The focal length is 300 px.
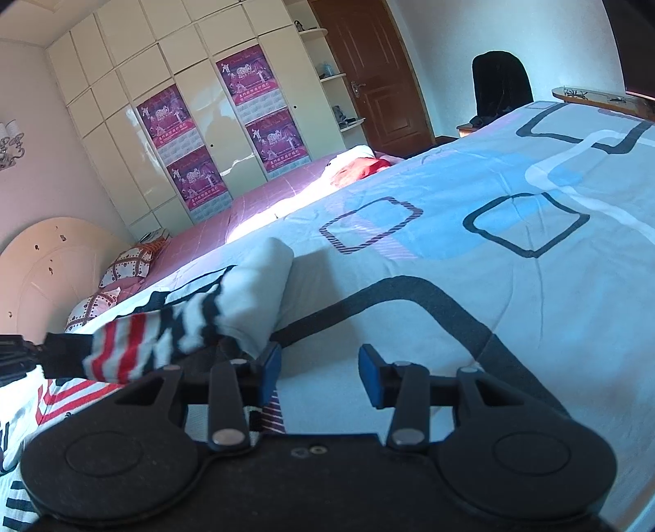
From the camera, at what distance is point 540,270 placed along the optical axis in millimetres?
200

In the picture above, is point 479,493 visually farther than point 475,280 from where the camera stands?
No

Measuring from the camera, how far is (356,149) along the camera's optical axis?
1.521 m

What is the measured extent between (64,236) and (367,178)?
190.6 centimetres

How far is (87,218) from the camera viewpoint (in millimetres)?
1728

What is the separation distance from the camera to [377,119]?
2854 mm

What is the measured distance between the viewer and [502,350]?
0.167m

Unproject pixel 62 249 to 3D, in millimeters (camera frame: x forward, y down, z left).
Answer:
(1353, -190, 1568)

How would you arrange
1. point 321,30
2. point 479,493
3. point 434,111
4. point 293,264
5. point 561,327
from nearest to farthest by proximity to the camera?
1. point 479,493
2. point 561,327
3. point 293,264
4. point 321,30
5. point 434,111

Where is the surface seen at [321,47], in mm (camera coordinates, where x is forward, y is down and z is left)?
(2305, -2223, -3)

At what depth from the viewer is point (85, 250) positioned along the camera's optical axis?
159.0cm

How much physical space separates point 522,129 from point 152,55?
260.8 centimetres

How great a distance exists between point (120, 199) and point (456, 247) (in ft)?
9.071

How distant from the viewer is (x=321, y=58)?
235.4cm

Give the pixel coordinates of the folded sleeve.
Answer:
(246,303)

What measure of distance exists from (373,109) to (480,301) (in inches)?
124.86

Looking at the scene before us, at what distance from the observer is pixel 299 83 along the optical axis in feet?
7.065

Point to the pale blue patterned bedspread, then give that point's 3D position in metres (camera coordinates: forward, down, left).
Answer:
(512, 246), at (0.239, -0.031, -0.173)

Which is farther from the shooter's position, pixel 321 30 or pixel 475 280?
pixel 321 30
